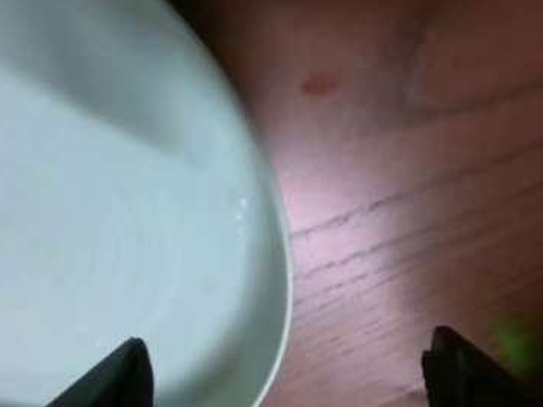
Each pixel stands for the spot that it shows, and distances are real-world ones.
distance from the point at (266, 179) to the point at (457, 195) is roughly 71 mm
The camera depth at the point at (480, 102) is 165 mm.
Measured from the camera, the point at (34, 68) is 148 mm away.
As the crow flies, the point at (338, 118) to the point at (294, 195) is 32 mm.
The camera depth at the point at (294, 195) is 176 mm.
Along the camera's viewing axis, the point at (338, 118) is 165 mm out.
